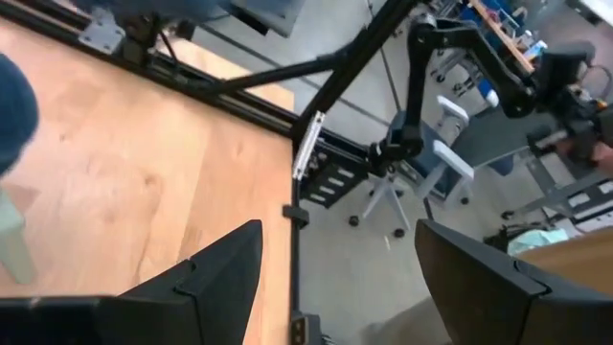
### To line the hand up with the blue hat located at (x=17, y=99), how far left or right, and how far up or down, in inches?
left 11.0 in; up 1.0 in

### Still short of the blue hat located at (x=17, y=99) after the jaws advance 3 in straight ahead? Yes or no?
yes

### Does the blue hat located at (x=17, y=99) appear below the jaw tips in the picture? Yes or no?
no

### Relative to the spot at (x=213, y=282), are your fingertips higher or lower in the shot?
higher

